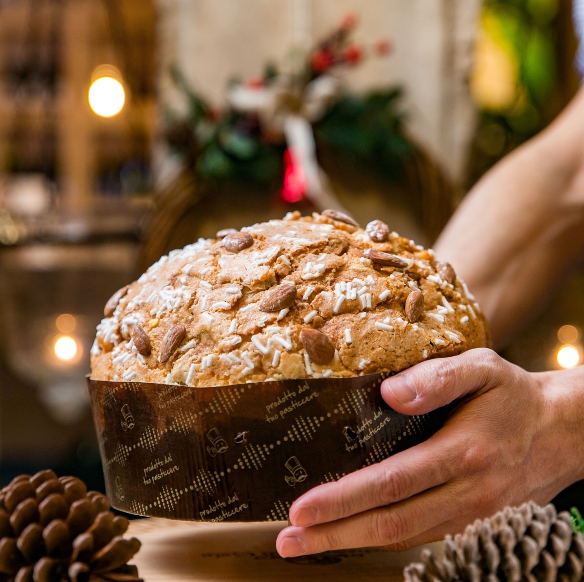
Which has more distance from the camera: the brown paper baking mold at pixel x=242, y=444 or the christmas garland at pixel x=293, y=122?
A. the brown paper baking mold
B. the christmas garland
B
